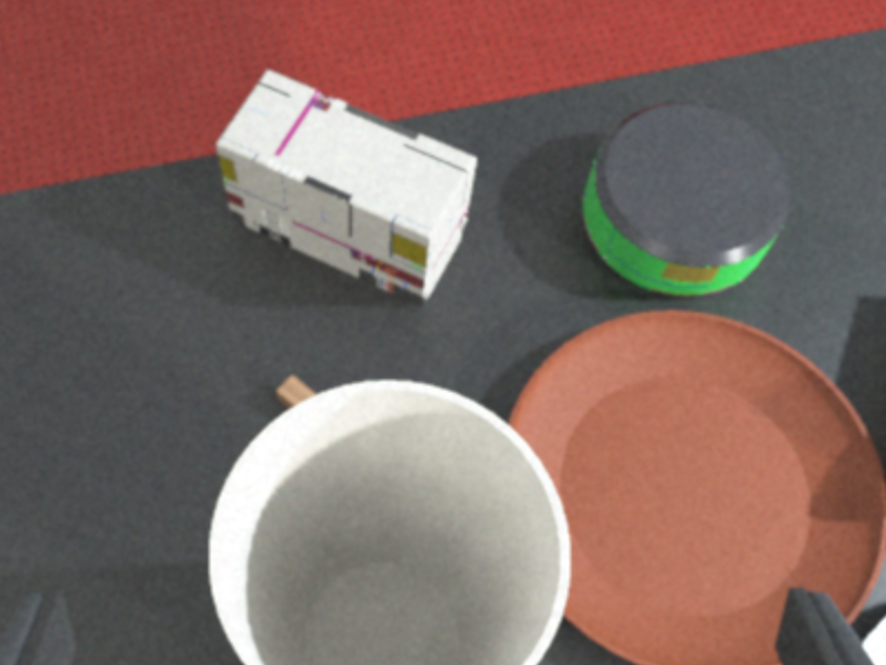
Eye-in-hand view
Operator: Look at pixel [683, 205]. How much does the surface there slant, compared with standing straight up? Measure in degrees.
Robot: 90
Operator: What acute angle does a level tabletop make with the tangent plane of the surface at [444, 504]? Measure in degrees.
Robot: 83
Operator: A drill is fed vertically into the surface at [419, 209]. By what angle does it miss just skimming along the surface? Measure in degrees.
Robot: 90
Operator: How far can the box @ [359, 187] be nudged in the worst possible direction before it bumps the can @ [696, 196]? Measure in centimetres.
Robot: 6
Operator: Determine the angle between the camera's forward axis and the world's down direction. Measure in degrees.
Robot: 26
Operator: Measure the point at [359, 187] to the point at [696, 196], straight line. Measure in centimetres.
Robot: 15
